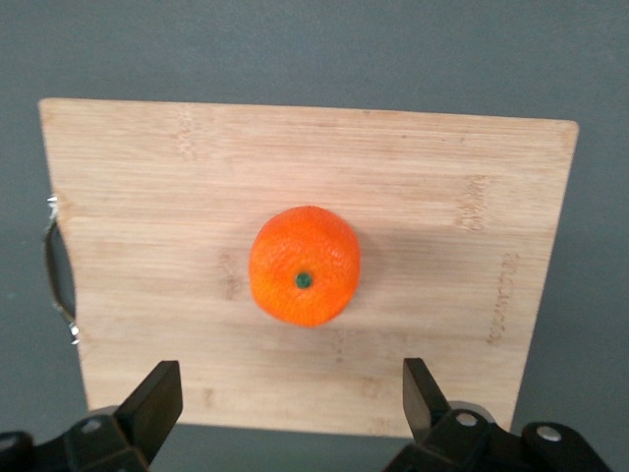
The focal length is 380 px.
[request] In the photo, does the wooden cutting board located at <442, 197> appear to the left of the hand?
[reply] No
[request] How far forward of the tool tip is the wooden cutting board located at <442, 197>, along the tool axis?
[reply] Roughly 8.4 centimeters
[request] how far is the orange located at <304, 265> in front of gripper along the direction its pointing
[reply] Roughly 4.0 centimeters
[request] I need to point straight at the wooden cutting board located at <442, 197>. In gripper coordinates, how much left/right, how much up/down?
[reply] Right 8.9 centimeters, then up 8.2 centimeters
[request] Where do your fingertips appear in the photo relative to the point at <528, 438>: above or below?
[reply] Above
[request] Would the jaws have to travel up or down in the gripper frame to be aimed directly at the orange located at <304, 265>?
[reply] Up
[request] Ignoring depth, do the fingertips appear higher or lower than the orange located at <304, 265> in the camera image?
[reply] Lower
